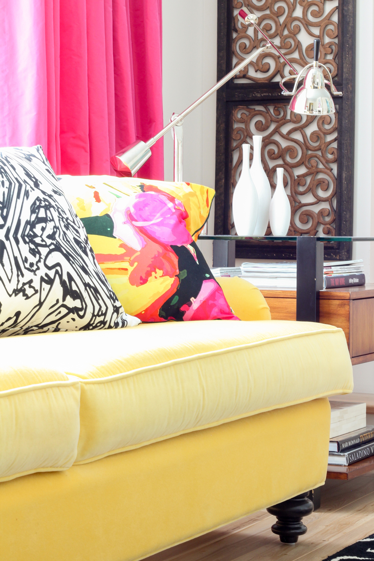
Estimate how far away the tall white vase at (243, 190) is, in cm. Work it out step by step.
Edges: (244, 144), (244, 236)
True span ≈ 32.9 cm
Span in the image = 236 - 144 = 92 px
Focal length ≈ 1450 px
Depth = focal length * true span / span in the image = 1450 * 32.9 / 92 = 518.5 cm
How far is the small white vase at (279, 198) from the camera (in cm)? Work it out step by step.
Edges: (279, 167), (279, 236)
True span ≈ 24.7 cm
Span in the image = 236 - 167 = 69 px
Depth = focal length * true span / span in the image = 1450 * 24.7 / 69 = 519.1 cm
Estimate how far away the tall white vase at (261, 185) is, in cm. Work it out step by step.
Edges: (258, 135), (263, 235)
True span ≈ 36.2 cm
Span in the image = sqrt((263 - 258)^2 + (235 - 135)^2) = 100 px
Depth = focal length * true span / span in the image = 1450 * 36.2 / 100 = 524.9 cm
